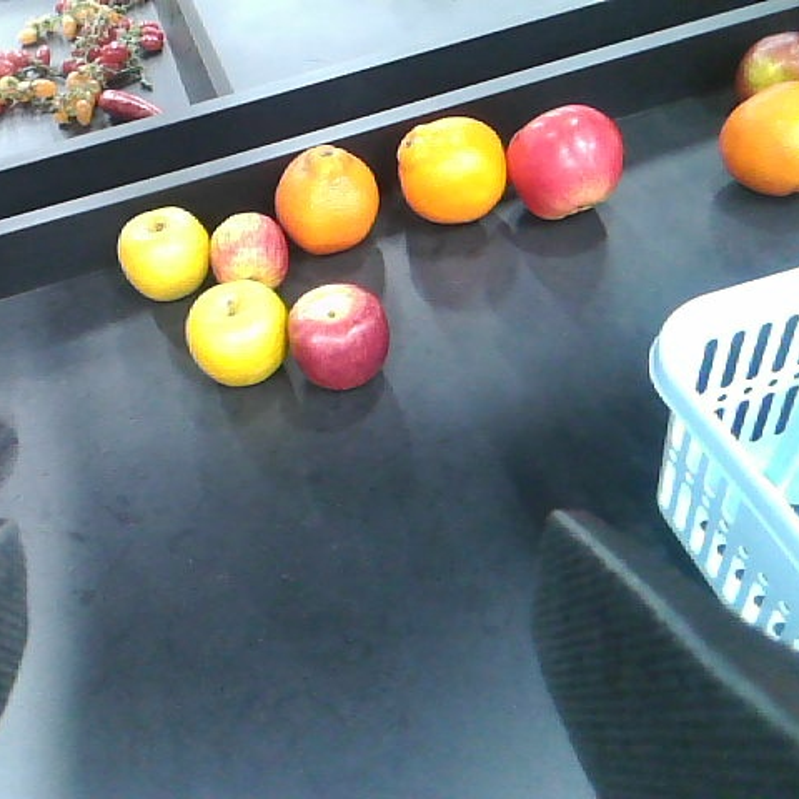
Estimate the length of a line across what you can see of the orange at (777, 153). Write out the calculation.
True span ≈ 9.1 cm
Endpoints: (777, 84), (777, 195)
Apparent span = 195 − 84 = 111 px
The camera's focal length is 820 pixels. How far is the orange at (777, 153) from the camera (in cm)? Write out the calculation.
Depth = focal length × true span / apparent span = 820 × 9.1 / 111 = 67.2 cm
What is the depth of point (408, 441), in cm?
60.3
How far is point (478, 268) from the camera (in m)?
0.717
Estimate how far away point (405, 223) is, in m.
0.774
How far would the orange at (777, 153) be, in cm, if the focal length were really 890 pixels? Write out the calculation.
Depth = focal length × true span / apparent span = 890 × 9.1 / 111 = 73.0 cm
